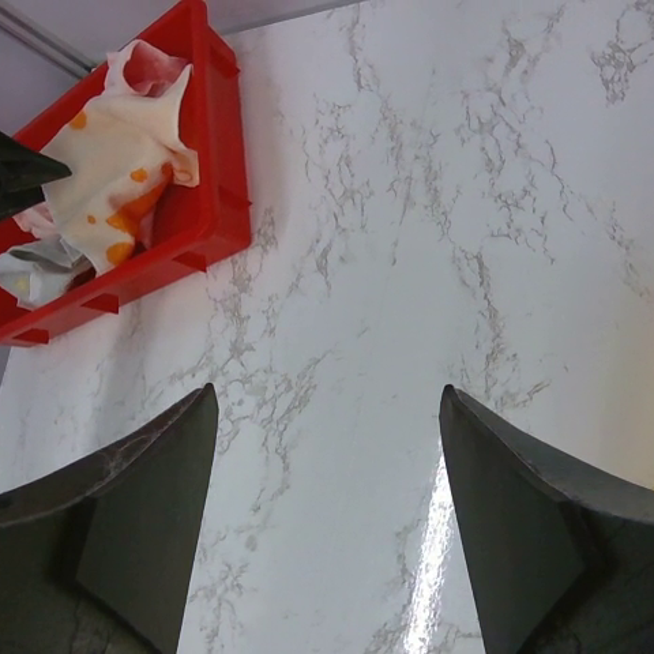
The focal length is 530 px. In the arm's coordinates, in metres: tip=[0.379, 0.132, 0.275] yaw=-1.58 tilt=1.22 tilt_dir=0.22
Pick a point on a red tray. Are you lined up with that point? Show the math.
Red tray: at (202, 224)
Going straight down, the gripper lands at: (531, 450)
Error right in the image ≈ -0.242 m
Error up in the image ≈ 0.202 m
Image right, in the arm's axes = (cos(yaw), sin(yaw)) = (cos(-1.58), sin(-1.58)) = (-0.009, -1.000)
Image up, in the arm's axes = (-sin(yaw), cos(yaw)) = (1.000, -0.009)
Move = error right × image right + error up × image up = -0.242 × (-0.009, -1.000) + 0.202 × (1.000, -0.009) = (0.204, 0.240) m
New position = tip + move = (0.379, 0.132) + (0.204, 0.240) = (0.583, 0.372) m
Length of the move = √(0.204² + 0.240²) = 0.315 m
Lined up (within 0.02 m)? 0.315 ≥ 0.02, so no
